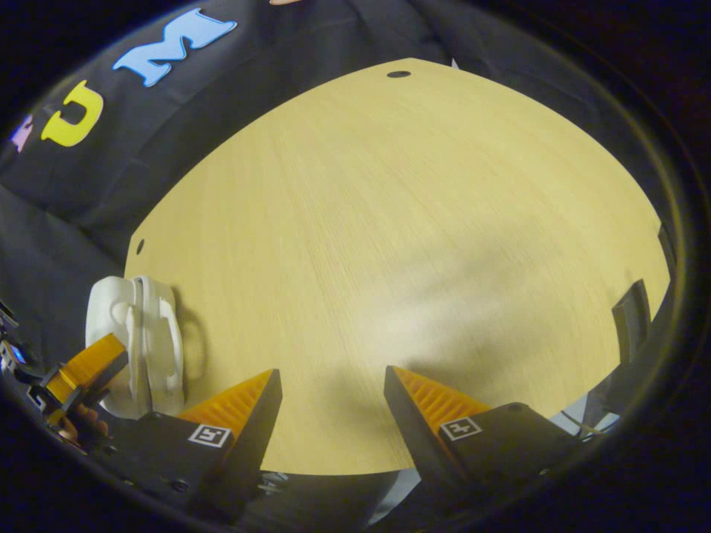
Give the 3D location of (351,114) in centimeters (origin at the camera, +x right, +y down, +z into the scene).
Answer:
(0.2, -31.4, 35.2)

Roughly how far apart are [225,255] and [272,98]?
0.624m

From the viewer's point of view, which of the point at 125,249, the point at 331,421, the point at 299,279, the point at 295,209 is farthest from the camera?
the point at 125,249

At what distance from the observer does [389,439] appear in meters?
0.177

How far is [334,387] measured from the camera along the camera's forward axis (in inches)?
8.53

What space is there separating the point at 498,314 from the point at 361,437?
0.193 m

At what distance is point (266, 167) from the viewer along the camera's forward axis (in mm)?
379

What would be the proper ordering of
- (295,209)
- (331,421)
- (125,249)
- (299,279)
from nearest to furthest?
(331,421), (299,279), (295,209), (125,249)

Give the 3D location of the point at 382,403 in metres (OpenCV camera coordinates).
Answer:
(0.030, 0.150, 0.196)

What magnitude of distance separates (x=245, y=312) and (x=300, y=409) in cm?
15.9

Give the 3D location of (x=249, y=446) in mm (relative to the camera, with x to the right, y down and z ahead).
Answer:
(-42, 88, 66)

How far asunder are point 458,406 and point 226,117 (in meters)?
0.894

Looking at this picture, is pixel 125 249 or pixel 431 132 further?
pixel 125 249

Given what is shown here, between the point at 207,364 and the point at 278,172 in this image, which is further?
the point at 278,172

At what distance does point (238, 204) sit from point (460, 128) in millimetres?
390

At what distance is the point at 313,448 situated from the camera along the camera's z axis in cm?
19.4

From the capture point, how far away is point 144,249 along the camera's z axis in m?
0.499

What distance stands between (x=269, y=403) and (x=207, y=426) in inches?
2.11

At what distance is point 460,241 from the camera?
225 millimetres

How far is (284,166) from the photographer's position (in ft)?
1.187

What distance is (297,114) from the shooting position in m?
0.420

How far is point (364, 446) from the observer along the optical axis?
7.12 inches

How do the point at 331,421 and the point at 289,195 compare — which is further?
the point at 289,195
